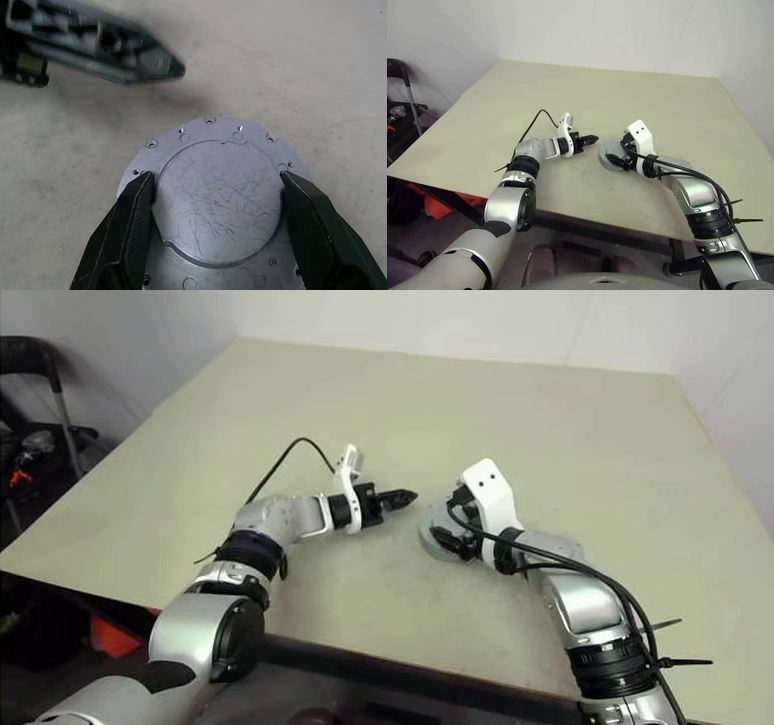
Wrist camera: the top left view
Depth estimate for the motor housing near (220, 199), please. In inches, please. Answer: 3.8
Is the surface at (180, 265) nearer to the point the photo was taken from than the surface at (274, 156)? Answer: Yep.
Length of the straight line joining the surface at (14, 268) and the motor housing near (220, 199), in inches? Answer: 4.3
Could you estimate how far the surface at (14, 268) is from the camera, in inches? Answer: 4.6
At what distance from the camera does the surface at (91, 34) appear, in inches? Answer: 4.0
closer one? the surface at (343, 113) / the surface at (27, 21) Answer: surface at (27, 21)
